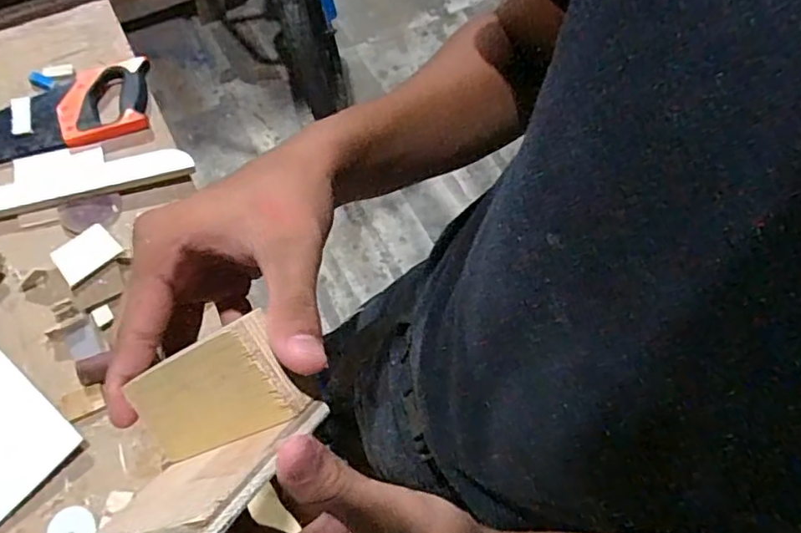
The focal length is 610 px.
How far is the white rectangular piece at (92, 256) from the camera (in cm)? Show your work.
Edge pixels: (59, 273), (113, 236)
Physical size ≈ 8.5 cm
Size in the image = √((113 − 59)² + (273 − 236)²) = 65 px
Depth = focal length × physical size / size in the image = 610 × 8.5 / 65 = 79.8 cm
